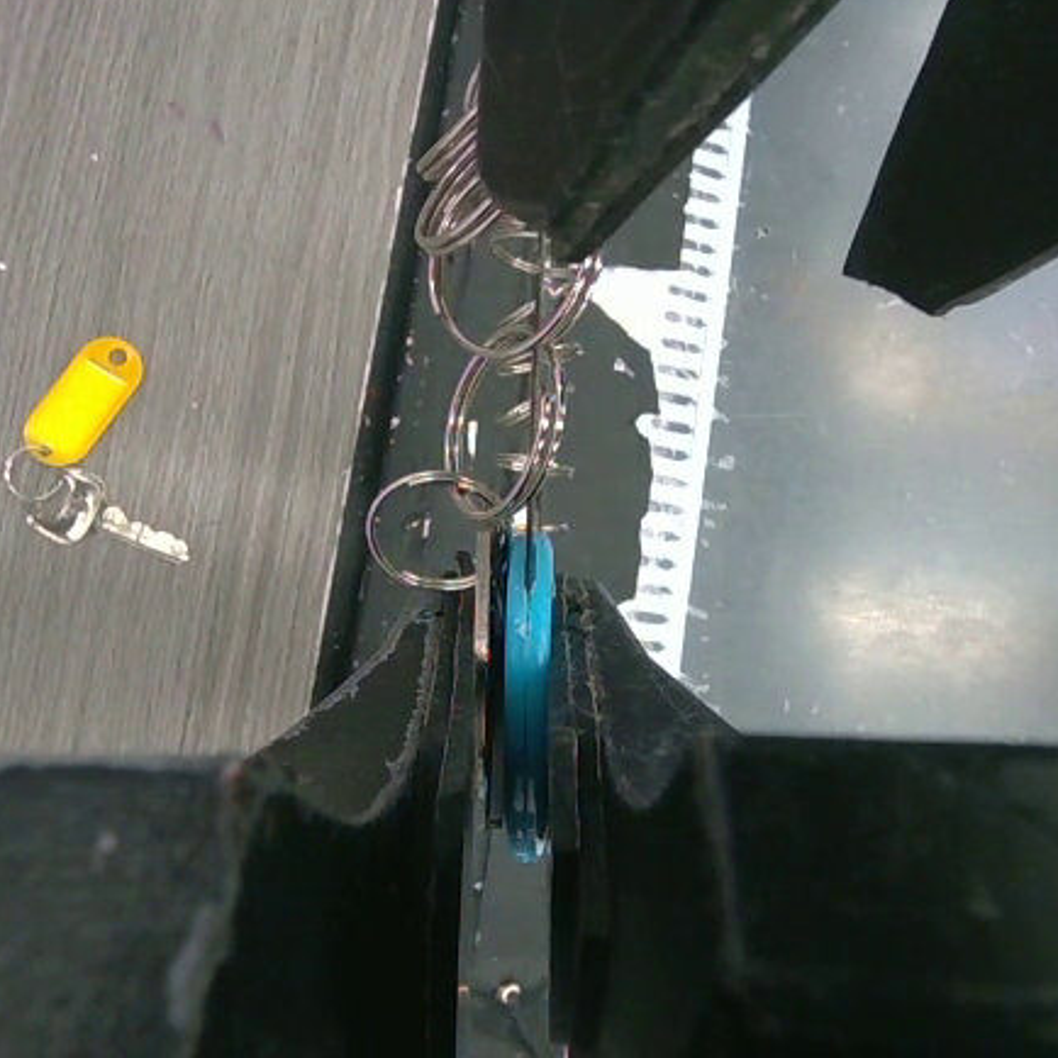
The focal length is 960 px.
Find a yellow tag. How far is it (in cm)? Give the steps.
Location: (101, 381)
Endpoints: (39, 459), (129, 344)
Size in pixels = sqrt((129 - 39)**2 + (459 - 344)**2) = 146 px
True size ~ 4.8 cm
Distance from the camera = focal length * true size / size in pixels = 960 * 4.8 / 146 = 31.6 cm
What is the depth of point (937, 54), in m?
0.09
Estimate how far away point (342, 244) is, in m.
0.35
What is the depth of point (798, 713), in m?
0.39
